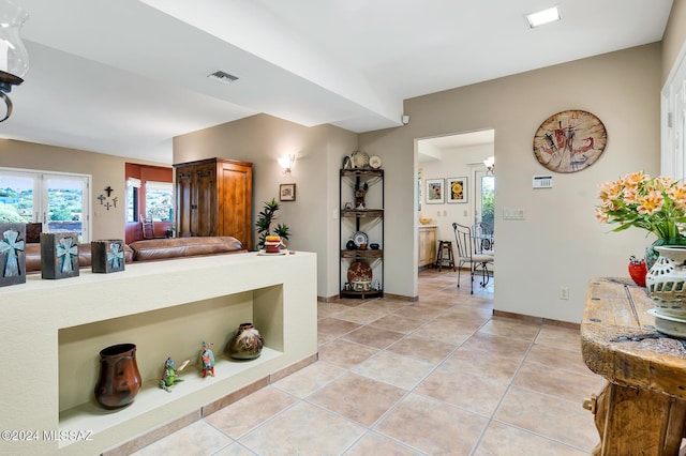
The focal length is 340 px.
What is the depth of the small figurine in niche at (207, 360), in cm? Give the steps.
Opposite edges: (205, 342), (209, 375)
Physical span ≈ 19.9 cm
Span in the image = √((209 - 205)² + (375 - 342)²) = 33 px
Distance from the camera = focal length × physical span / span in the image = 340 × 19.9 / 33 = 205.0 cm
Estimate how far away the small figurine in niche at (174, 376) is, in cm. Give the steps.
Opposite edges: (170, 357), (160, 388)
Physical span ≈ 17.9 cm
Span in the image = √((170 - 160)² + (388 - 357)²) = 33 px
Distance from the camera = focal length × physical span / span in the image = 340 × 17.9 / 33 = 184.4 cm
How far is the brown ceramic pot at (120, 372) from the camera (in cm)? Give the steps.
Opposite edges: (118, 344), (118, 408)
Physical span ≈ 30.6 cm
Span in the image = 408 - 344 = 64 px
Distance from the camera = focal length × physical span / span in the image = 340 × 30.6 / 64 = 162.6 cm
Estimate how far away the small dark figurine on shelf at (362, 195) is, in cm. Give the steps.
Opposite edges: (363, 182), (359, 208)
Physical span ≈ 37.3 cm
Span in the image = √((363 - 359)² + (208 - 182)²) = 26 px
Distance from the camera = focal length × physical span / span in the image = 340 × 37.3 / 26 = 487.8 cm
